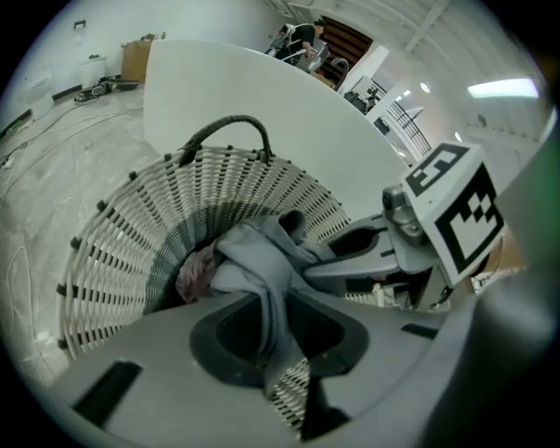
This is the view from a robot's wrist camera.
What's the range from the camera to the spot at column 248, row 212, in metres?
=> Somewhere near 0.345 metres.
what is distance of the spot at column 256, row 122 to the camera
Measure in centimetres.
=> Approximately 15.7 centimetres.
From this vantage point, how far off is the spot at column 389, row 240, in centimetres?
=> 10.3 centimetres.
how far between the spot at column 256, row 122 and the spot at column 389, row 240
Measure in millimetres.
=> About 215 millimetres apart.
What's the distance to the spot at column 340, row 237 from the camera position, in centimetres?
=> 16.1 centimetres or so.
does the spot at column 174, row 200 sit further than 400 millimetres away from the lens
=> No
